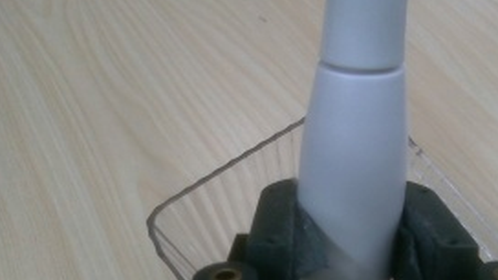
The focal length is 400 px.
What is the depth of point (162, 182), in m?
0.26
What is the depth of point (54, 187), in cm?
25.7
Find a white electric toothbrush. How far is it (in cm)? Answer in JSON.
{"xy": [354, 140], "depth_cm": 7.9}
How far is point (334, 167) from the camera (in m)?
0.08
